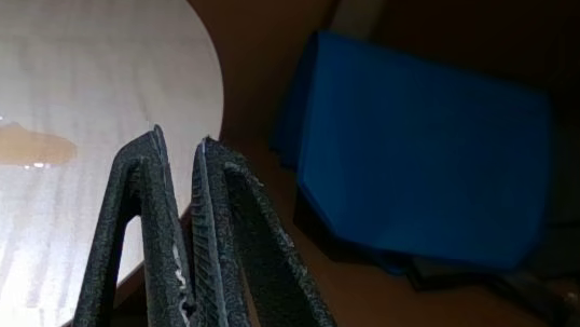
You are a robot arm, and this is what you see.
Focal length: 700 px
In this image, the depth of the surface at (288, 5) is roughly 0.885 meters.
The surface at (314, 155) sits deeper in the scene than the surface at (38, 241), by 0.400 meters.
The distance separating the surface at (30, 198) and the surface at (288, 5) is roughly 0.563 meters.
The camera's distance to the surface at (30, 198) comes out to 0.387 meters.
